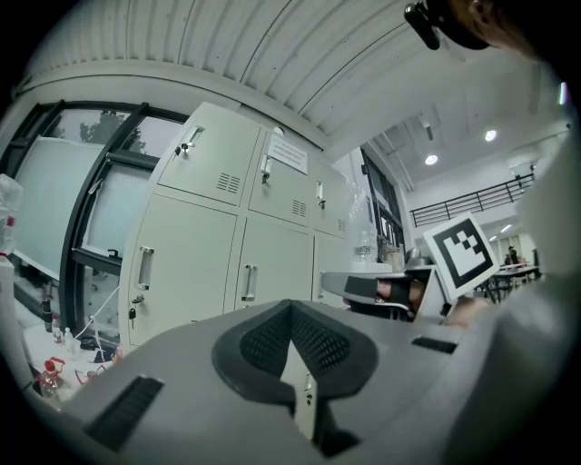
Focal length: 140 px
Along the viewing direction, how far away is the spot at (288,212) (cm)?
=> 52.9 cm
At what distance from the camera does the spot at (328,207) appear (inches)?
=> 26.7 in
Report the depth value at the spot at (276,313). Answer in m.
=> 0.086 m
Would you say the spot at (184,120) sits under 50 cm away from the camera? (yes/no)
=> no
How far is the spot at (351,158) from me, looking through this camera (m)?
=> 2.124 m
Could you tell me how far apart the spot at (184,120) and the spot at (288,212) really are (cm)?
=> 162.6 cm
